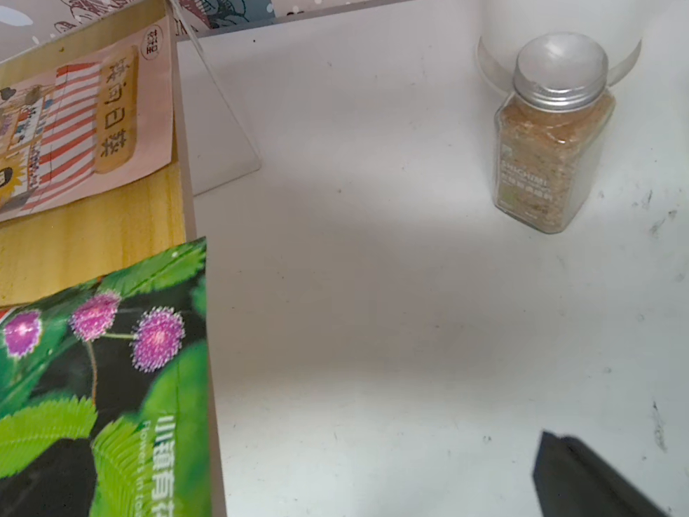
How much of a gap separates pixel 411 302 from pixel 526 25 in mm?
188

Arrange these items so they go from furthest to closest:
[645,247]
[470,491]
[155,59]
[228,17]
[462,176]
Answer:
[228,17] → [462,176] → [645,247] → [470,491] → [155,59]

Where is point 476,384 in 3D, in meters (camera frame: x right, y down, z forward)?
(0.075, 0.066, 0.293)

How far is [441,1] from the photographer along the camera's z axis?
44.6 cm

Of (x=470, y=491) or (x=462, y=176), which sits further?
(x=462, y=176)

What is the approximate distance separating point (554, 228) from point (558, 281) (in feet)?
0.104

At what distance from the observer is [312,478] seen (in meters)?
0.291

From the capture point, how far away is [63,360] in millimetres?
157

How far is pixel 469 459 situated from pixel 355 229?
6.14 inches

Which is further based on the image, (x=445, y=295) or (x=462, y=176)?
(x=462, y=176)

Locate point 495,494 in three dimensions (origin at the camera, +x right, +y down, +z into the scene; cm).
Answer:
(7.7, 11.2, 26.9)

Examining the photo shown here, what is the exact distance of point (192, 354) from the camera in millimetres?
147

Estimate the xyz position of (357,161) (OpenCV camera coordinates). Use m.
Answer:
(0.010, -0.076, 0.383)

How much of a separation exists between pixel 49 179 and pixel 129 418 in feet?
0.406

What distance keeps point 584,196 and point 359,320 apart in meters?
0.163

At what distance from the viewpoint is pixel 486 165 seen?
355mm

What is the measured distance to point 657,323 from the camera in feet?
0.939

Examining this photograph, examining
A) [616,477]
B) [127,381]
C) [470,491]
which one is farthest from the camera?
[470,491]

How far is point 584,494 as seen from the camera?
0.086 metres

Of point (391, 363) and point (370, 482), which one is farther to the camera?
point (391, 363)

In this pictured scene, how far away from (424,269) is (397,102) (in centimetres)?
15.0

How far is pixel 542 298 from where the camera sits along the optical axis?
30.6 cm

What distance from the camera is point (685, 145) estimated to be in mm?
328
